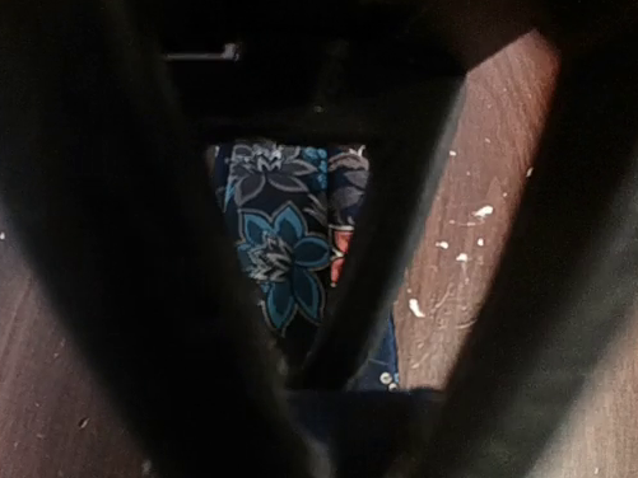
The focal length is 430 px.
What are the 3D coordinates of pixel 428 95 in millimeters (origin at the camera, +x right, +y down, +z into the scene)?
(22, -28, 80)

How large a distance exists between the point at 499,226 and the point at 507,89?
88 millimetres

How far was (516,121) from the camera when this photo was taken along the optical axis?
0.174 meters

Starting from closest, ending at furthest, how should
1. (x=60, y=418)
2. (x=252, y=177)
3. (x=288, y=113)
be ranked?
(x=288, y=113)
(x=60, y=418)
(x=252, y=177)

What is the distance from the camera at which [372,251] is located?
0.082 metres

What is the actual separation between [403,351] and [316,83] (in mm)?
76

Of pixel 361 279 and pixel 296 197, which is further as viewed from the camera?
pixel 296 197

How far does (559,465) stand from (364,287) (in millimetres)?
80

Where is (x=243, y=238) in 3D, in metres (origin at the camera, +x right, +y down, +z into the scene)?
(-0.023, 0.000, 0.129)

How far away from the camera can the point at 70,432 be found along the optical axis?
10.2cm

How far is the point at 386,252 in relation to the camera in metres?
0.082

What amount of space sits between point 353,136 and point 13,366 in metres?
0.128

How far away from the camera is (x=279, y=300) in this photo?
0.391ft

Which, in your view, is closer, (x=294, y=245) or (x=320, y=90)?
(x=320, y=90)

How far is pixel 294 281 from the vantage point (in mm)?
122

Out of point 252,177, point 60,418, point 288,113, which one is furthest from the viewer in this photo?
point 252,177

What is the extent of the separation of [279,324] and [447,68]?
7.8cm

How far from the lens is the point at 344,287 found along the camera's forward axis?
0.083 m

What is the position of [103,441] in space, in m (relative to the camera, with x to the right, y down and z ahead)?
(-0.061, 0.057, 0.101)

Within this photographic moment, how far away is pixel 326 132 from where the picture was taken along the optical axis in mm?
79

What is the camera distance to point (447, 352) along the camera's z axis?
0.115m

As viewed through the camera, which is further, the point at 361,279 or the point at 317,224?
the point at 317,224

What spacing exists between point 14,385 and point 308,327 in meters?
0.099
